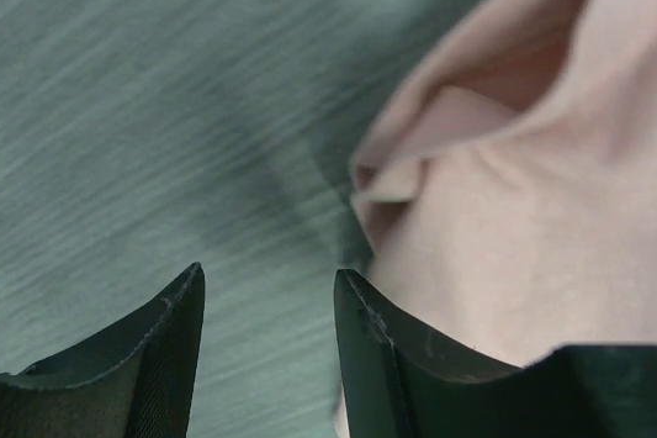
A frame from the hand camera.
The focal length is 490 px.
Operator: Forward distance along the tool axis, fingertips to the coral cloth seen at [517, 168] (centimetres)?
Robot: roughly 1.6 centimetres
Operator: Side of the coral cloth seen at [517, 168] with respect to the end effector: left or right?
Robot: right
